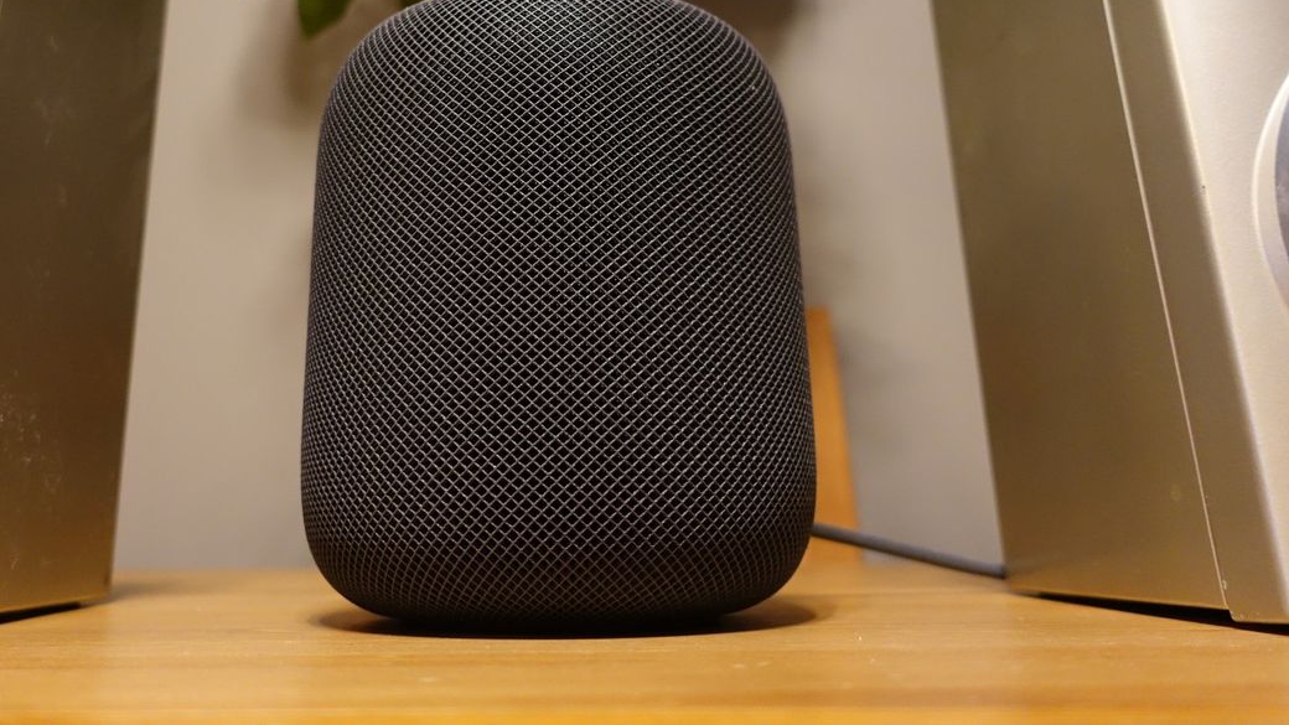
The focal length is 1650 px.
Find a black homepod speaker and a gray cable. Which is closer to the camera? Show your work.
Black homepod speaker: pixel (555, 316), depth ≈ 41.6 cm
Gray cable: pixel (907, 552), depth ≈ 55.8 cm
Depths: 41.6 < 55.8
Answer: black homepod speaker
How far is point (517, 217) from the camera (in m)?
0.42
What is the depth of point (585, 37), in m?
0.43
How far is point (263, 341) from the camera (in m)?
0.67
